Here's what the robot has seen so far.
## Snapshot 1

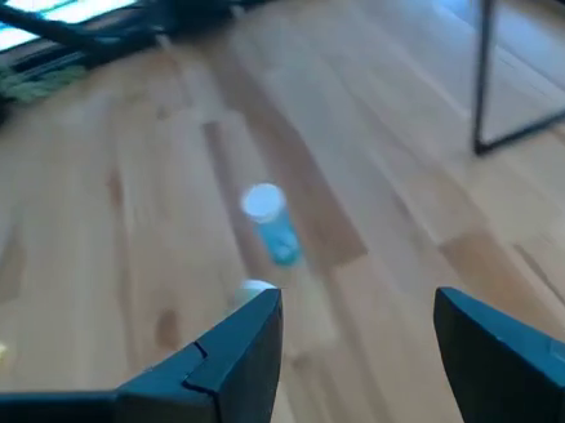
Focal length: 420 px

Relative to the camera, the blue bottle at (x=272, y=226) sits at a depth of 270 millimeters.
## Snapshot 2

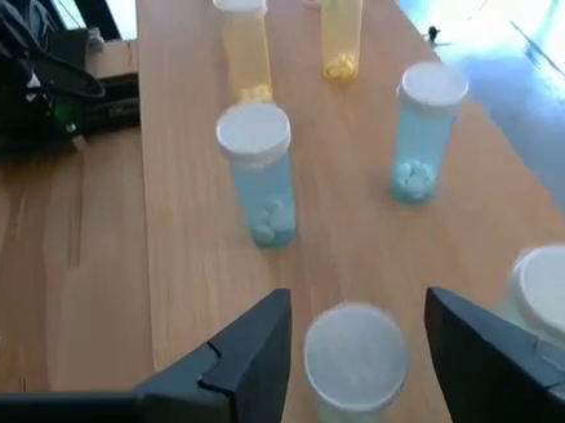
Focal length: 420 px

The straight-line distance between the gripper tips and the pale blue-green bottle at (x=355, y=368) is 18 millimeters.
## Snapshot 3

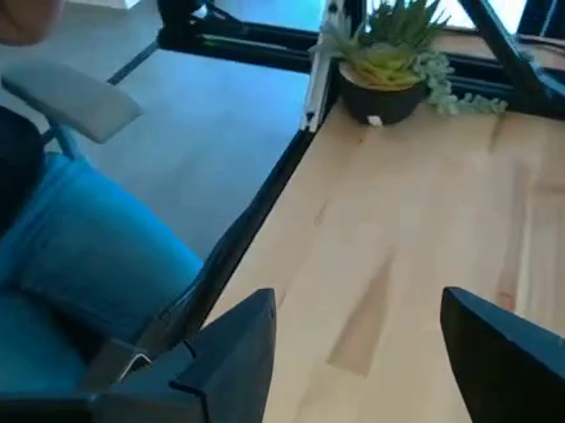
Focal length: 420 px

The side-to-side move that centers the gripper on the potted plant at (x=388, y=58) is 52 millimeters right.
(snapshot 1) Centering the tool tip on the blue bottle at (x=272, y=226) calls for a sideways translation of 45 millimeters left.
